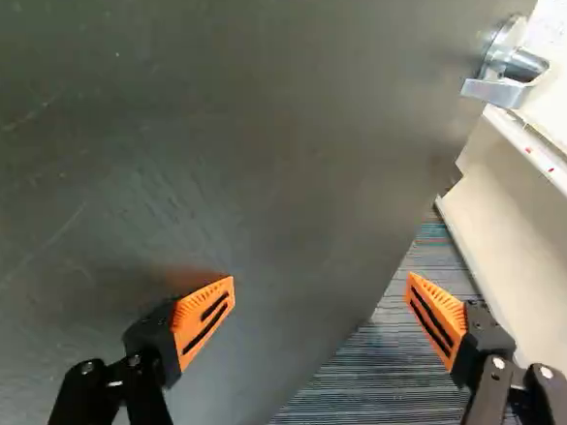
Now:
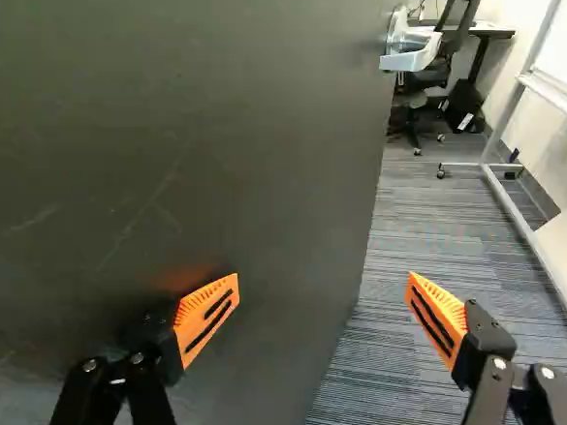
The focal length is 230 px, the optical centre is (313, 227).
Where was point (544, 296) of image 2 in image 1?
[448, 248]
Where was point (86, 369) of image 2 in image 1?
on the gripper
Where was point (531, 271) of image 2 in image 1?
[440, 229]
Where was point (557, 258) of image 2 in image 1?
[459, 216]
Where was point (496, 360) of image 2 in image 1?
on the gripper
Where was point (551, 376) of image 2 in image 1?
on the gripper
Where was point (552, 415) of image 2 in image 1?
on the gripper
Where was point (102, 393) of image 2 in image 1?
on the gripper
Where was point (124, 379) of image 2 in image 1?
on the gripper
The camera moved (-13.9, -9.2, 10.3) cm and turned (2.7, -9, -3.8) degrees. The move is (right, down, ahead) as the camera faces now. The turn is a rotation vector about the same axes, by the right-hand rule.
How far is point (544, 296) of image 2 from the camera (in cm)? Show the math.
Match in image 1: (448, 248)
Lens distortion: too large to triangulate
Estimated depth ≈ 107.3 cm
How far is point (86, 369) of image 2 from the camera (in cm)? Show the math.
Match in image 1: it moves with the camera, so can't triangulate
Estimated depth ≈ 9.8 cm
